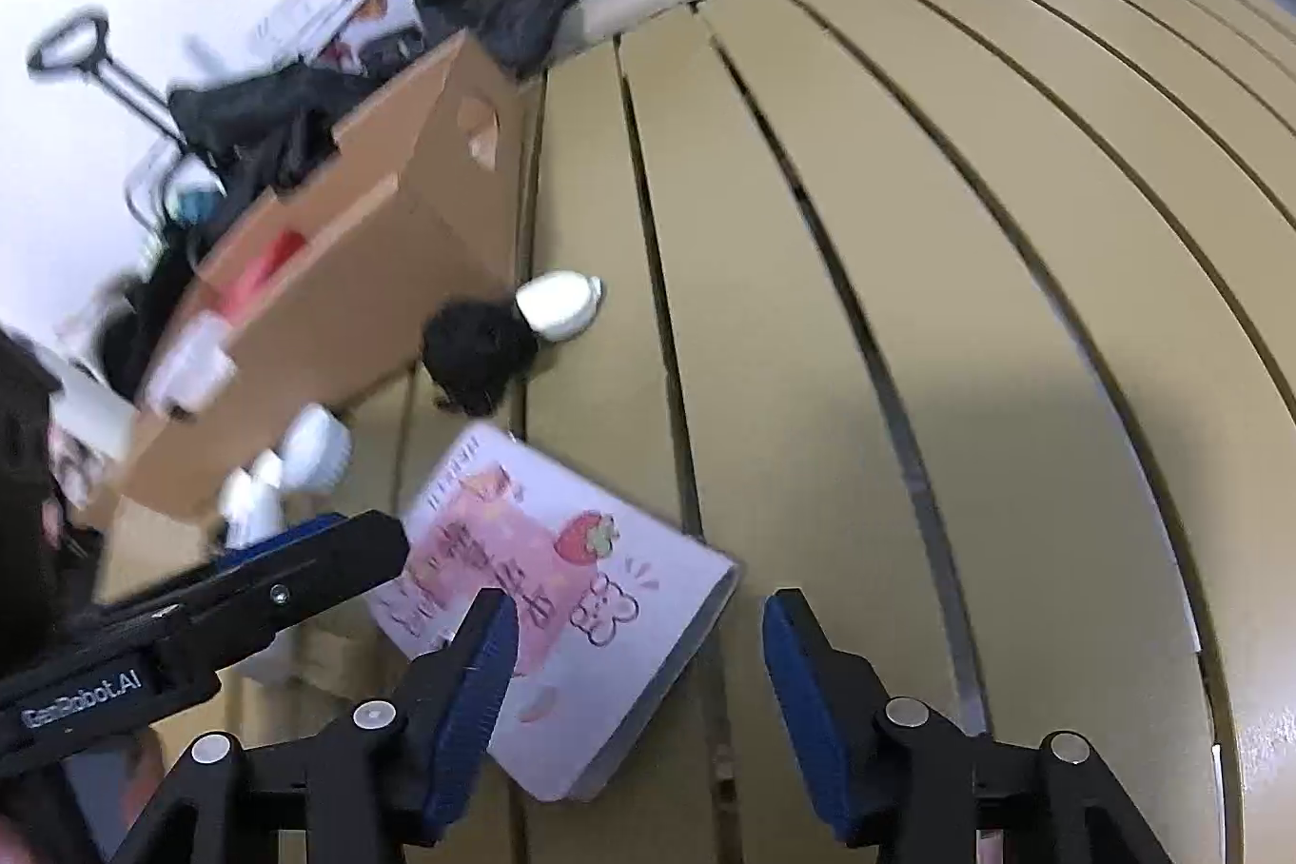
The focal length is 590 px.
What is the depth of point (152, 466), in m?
0.26
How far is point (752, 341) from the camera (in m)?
0.17
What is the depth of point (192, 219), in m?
0.64
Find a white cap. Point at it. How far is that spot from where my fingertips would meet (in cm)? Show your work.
Where the fingertips would meet: pixel (647, 611), depth ~ 12.9 cm
White cap: pixel (557, 304), depth ~ 20.5 cm
Ahead = object depth - fingertip depth = 20.5 - 12.9 = 7.6 cm
Right of the fingertips ~ -3.2 cm
Down from the fingertips ~ -8.9 cm
Straight-line distance = sqrt(ahead**2 + right**2 + down**2) = sqrt(7.6**2 + (-3.2)**2 + (-8.9)**2) = 12.1 cm
